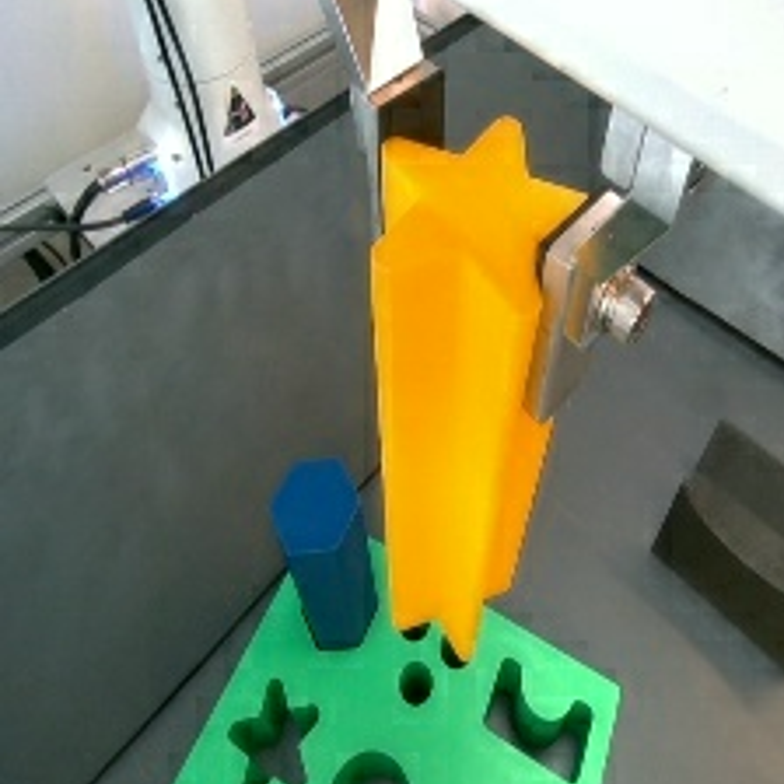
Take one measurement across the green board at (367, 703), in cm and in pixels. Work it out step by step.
Physical size: about 25.5 cm
Edges: (218, 703), (617, 703)
Size in pixels = 617 - 218 = 399 px
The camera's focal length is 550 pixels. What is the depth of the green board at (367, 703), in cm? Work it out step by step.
Distance from the camera = focal length * physical size / size in pixels = 550 * 25.5 / 399 = 35.2 cm
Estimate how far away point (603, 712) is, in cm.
34.6
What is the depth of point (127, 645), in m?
0.381
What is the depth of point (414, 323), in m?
0.138
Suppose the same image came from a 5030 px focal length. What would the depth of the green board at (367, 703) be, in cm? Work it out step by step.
Distance from the camera = focal length * physical size / size in pixels = 5030 * 25.5 / 399 = 321.5 cm
